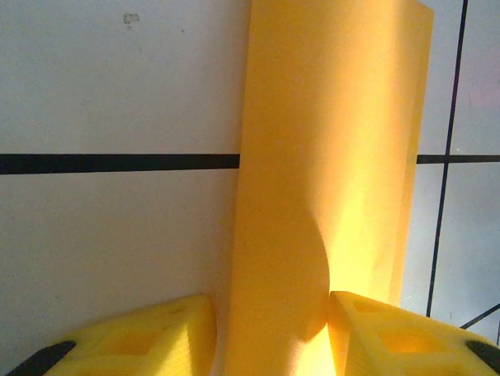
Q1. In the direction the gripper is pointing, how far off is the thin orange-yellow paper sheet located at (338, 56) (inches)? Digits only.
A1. 0.5

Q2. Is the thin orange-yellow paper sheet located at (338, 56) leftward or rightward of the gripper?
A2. right

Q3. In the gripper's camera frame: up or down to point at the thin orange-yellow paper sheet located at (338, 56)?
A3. up

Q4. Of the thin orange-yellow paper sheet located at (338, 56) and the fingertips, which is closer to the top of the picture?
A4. the thin orange-yellow paper sheet located at (338, 56)

